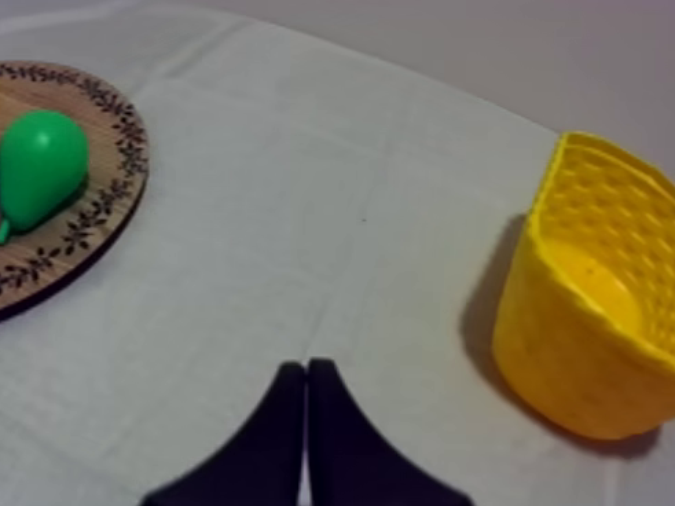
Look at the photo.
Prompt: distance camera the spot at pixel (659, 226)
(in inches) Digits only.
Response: 15.6

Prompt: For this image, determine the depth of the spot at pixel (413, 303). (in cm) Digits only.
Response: 35.6

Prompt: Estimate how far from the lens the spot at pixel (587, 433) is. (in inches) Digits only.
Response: 11.9

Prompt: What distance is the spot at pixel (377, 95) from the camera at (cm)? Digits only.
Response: 53.9

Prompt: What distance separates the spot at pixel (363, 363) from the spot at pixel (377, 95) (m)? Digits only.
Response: 0.323

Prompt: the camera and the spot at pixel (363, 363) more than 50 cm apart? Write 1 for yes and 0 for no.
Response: 0

